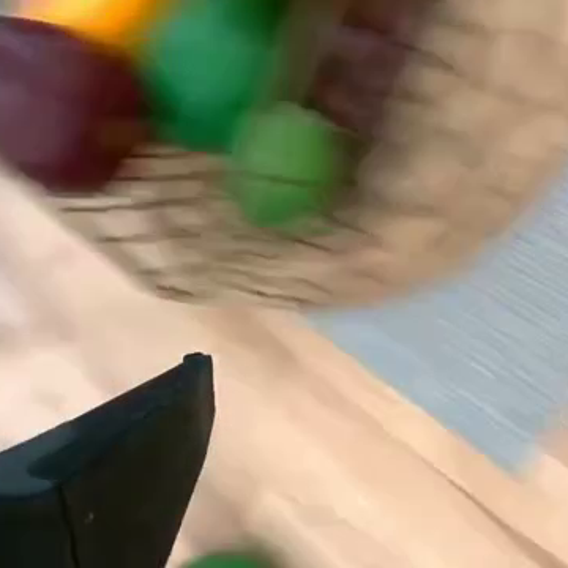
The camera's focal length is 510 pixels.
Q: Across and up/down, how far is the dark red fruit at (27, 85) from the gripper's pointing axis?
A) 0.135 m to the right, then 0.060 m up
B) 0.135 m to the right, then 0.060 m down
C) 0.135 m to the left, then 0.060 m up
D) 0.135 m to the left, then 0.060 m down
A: C
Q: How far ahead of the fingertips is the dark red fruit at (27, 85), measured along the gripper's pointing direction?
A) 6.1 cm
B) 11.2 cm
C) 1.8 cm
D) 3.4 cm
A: B
